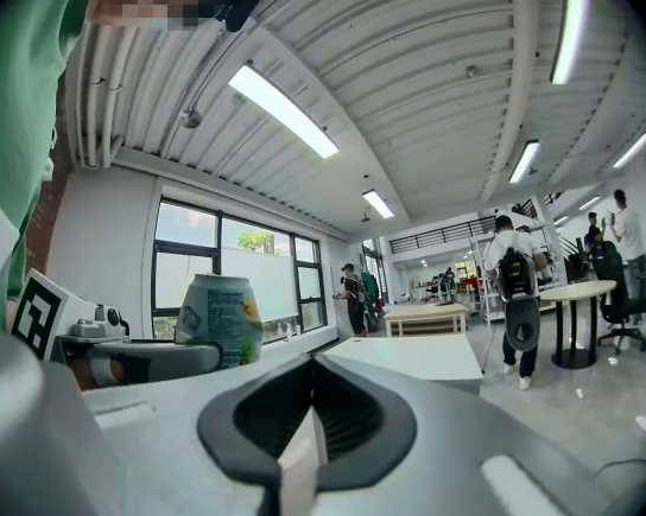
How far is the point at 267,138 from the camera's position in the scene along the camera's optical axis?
175.7 centimetres

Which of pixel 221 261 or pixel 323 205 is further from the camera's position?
pixel 323 205

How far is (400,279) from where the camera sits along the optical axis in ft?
18.500

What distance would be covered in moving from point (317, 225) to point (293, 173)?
171.5 centimetres

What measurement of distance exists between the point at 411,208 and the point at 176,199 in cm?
449.9

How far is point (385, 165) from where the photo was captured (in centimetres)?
242.4

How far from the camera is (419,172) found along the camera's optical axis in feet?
8.549

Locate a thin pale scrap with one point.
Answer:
(297,467)

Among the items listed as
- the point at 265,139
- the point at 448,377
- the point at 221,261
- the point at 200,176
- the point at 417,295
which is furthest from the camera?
the point at 417,295

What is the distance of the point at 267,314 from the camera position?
9.637 feet

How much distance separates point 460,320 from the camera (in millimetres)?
2321

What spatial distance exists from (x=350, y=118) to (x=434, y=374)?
2195mm

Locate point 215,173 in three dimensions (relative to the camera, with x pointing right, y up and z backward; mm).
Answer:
(-1462, 1179, -2115)

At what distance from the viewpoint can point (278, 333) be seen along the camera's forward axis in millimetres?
3033

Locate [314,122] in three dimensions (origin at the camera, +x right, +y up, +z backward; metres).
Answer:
(-0.066, 1.148, -1.321)

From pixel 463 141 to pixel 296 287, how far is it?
3747mm

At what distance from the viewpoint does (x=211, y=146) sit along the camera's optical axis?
5.506 feet

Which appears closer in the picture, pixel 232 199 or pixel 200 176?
pixel 200 176
